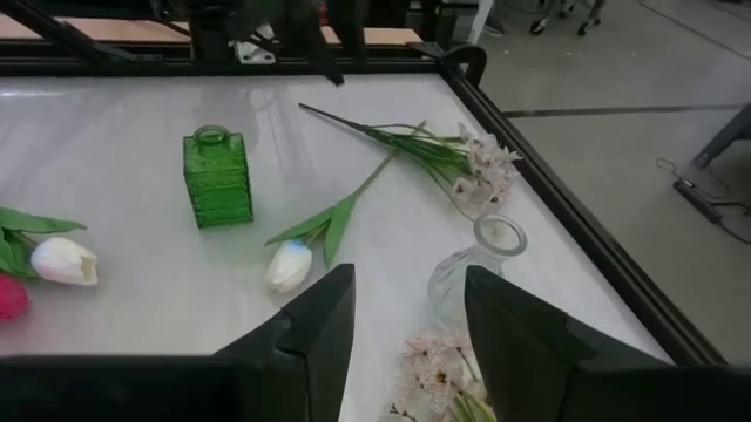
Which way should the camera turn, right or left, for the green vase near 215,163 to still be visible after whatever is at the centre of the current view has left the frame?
left
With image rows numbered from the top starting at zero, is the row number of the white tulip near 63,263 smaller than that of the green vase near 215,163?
no
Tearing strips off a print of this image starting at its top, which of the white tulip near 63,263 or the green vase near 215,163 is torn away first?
the green vase
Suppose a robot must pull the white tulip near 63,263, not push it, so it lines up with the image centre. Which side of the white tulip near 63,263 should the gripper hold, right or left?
right
